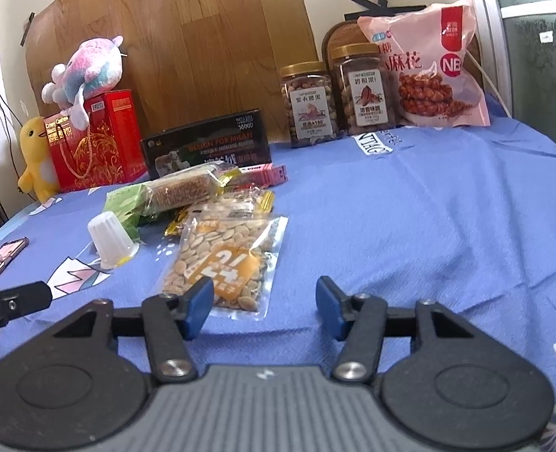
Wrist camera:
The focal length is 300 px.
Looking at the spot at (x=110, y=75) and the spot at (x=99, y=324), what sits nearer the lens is the spot at (x=99, y=324).
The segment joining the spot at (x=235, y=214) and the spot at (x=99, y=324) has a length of 18 cm.
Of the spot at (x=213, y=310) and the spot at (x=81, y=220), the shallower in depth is the spot at (x=213, y=310).
